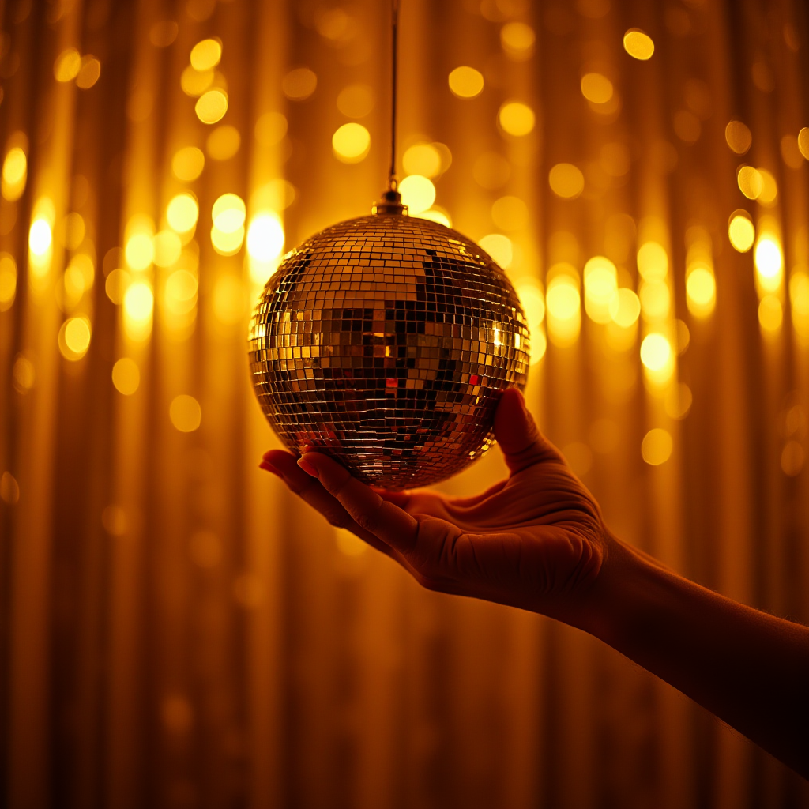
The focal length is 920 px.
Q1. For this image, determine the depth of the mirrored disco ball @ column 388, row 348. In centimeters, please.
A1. About 45.7 cm from the camera.

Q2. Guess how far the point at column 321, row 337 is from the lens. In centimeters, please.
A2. 46.4 cm or so.

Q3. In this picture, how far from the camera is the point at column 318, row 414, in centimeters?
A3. That's 47.6 cm.

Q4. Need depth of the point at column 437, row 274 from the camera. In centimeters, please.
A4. The camera is 46.9 cm from the point at column 437, row 274.

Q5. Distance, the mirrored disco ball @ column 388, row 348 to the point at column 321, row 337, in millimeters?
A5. 35 mm

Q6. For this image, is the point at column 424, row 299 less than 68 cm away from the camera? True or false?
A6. true

